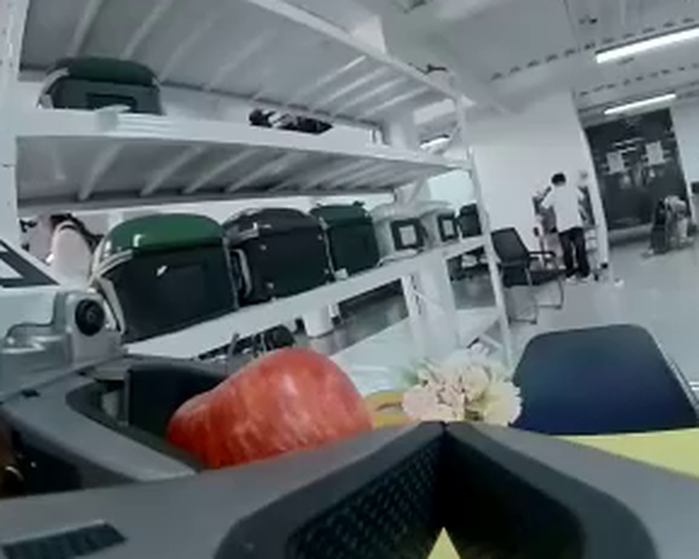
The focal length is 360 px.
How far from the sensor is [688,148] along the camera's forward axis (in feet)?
12.598

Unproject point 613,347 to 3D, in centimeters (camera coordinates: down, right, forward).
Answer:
(16.2, 56.2, 65.8)

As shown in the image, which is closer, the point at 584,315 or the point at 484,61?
the point at 584,315

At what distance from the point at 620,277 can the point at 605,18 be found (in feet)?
10.256

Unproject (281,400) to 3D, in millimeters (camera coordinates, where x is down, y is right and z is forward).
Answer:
(40, -23, 122)

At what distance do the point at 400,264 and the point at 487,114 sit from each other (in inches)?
187.26

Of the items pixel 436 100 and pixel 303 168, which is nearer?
pixel 303 168

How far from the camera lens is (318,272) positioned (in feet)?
3.561

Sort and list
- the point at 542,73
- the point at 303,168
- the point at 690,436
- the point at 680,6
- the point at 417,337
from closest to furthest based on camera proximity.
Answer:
the point at 690,436 → the point at 303,168 → the point at 417,337 → the point at 680,6 → the point at 542,73

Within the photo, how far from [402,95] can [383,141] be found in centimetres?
53.6

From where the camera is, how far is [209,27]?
0.991 m

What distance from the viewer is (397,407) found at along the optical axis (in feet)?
1.854

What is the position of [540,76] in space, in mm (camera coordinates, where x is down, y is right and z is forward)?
(-2572, 2301, 3733)

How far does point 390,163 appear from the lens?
1.436 m

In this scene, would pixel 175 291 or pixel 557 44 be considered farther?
pixel 557 44

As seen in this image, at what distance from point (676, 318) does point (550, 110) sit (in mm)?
3527

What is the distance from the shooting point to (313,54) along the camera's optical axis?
1270 millimetres

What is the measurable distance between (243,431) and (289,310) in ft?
2.605

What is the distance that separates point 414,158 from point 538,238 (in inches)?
163.47

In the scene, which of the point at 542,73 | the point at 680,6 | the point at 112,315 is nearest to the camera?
the point at 112,315

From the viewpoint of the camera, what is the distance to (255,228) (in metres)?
0.962

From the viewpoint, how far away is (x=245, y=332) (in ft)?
2.653

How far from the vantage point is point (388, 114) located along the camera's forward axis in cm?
210.4
